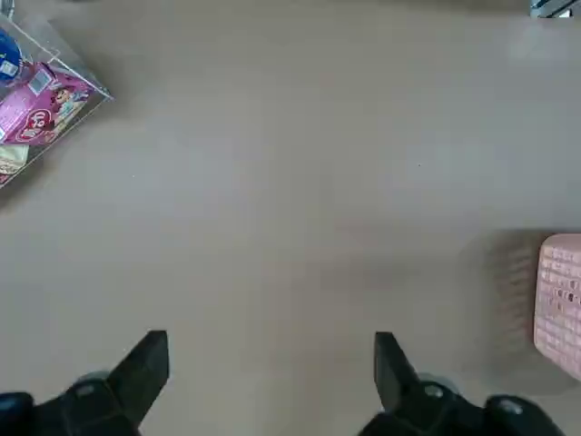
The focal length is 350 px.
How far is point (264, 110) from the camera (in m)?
0.61
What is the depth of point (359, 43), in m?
0.61
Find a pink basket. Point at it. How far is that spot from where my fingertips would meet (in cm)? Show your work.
Where the fingertips would meet: pixel (273, 337), depth ~ 15.6 cm
Pink basket: pixel (562, 302), depth ~ 59.7 cm
Ahead = object depth - fingertip depth = 59.7 - 15.6 = 44.1 cm
Right of the fingertips ~ 47.1 cm
Down from the fingertips ~ 8.6 cm
Total distance = sqrt(ahead**2 + right**2 + down**2) = sqrt(44.1**2 + 47.1**2 + 8.6**2) = 65.1 cm
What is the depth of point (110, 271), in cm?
62.2
